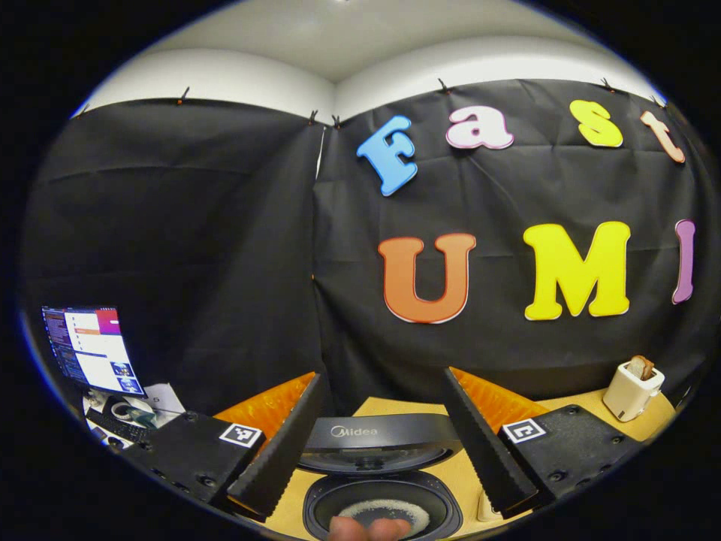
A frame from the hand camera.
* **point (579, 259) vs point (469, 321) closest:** point (579, 259)
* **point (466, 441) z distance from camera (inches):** 3.0
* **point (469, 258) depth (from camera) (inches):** 23.6
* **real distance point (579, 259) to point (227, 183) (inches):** 41.5
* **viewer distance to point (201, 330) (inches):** 25.3
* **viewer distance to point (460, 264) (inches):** 24.2
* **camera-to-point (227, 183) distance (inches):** 25.9
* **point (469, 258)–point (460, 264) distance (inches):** 1.2
